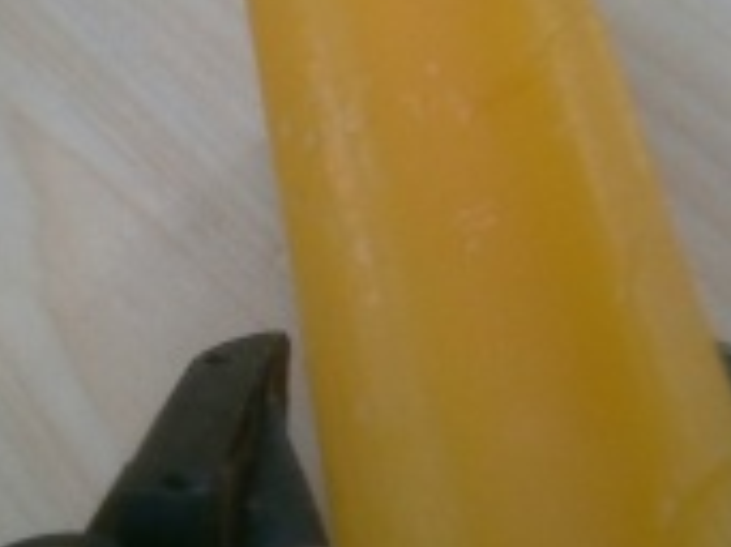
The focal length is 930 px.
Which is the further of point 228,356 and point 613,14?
point 613,14

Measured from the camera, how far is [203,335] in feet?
0.481

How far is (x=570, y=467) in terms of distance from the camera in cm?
7.0

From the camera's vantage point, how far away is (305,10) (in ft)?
0.288

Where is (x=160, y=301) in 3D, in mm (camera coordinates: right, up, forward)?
(-33, -5, 150)

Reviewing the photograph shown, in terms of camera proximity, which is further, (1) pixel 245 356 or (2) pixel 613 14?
(2) pixel 613 14

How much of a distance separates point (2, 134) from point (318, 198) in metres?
0.103

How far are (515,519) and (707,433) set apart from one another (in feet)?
0.053

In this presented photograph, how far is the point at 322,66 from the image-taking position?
8.5 centimetres

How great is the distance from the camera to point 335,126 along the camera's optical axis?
0.083m

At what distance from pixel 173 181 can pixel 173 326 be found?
2.7 centimetres

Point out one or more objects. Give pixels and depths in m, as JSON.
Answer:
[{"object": "block", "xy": [489, 318], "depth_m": 0.076}]

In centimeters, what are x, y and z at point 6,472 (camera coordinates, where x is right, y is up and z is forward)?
(-5.4, -3.0, 13.9)

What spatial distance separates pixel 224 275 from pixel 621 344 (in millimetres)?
89

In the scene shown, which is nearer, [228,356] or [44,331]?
[228,356]

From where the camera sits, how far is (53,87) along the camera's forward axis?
0.555 feet

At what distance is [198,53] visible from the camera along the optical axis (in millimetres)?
171

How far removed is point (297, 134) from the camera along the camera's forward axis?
85mm
